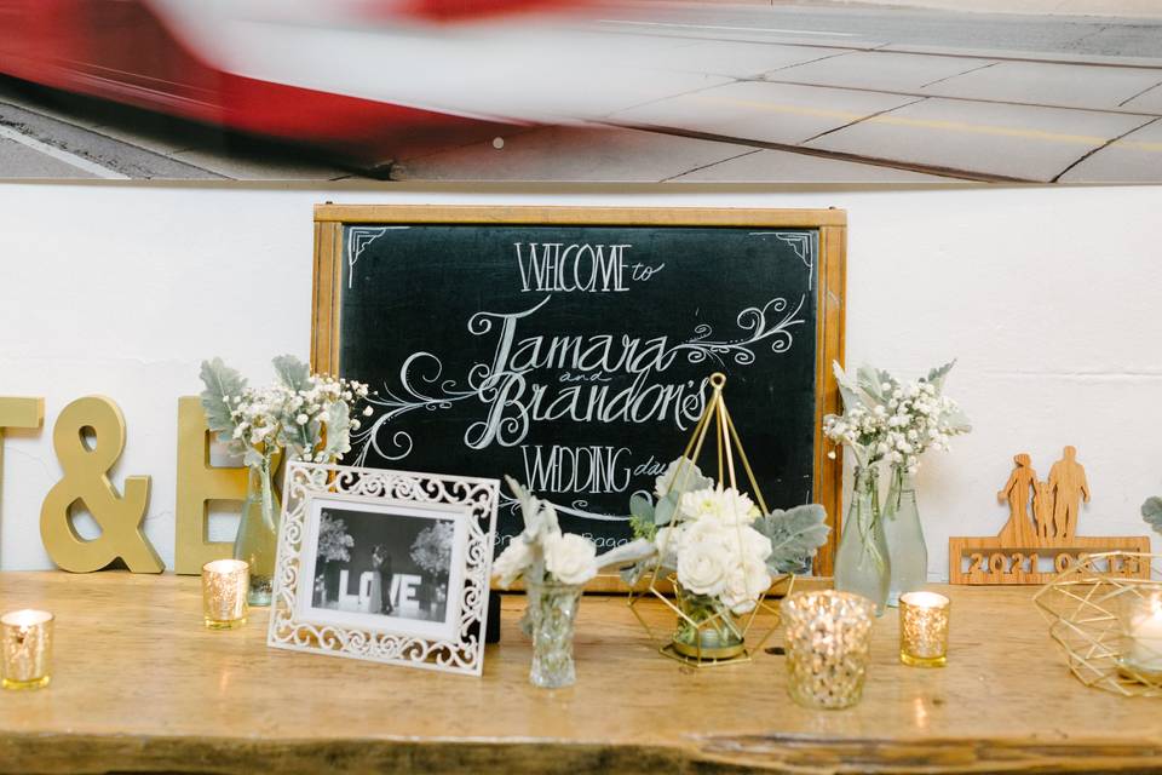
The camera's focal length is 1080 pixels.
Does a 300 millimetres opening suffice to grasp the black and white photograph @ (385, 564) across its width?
Yes.
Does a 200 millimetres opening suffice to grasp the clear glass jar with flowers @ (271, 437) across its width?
Yes.
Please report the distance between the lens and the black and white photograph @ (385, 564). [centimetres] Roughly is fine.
106
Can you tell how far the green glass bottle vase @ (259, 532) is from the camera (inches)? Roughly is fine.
47
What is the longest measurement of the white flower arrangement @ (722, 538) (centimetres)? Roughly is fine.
18
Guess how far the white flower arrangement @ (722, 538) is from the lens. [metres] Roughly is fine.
1.02
